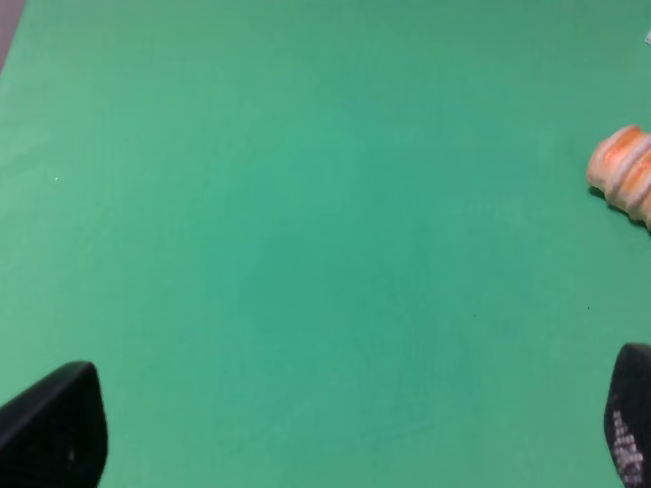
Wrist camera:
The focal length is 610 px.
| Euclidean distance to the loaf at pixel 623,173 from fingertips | 34.3 centimeters |
